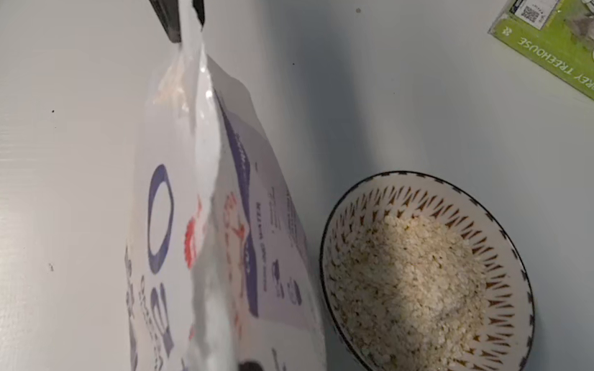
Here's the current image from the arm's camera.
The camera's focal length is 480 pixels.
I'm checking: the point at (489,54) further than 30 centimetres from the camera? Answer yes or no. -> yes
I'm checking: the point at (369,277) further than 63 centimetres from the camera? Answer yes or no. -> no
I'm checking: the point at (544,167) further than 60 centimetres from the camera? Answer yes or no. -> no
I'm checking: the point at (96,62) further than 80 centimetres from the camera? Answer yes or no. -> no
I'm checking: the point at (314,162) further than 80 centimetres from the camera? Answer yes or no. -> no
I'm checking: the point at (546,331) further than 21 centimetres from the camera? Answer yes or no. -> yes
